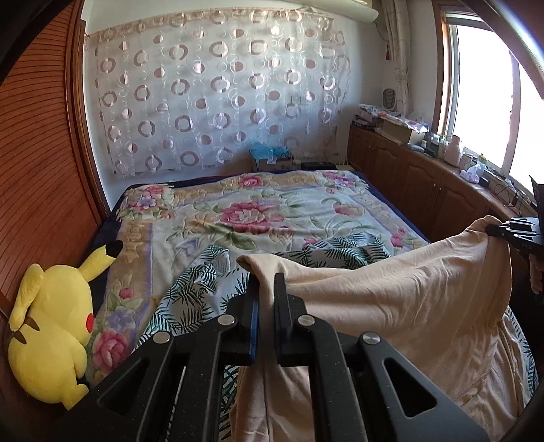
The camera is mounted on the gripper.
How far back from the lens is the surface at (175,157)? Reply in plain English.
I'd estimate 151.6 centimeters.

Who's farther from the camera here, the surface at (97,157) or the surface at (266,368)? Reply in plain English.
The surface at (97,157) is the farther one.

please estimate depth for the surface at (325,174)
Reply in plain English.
119.7 centimeters or so.

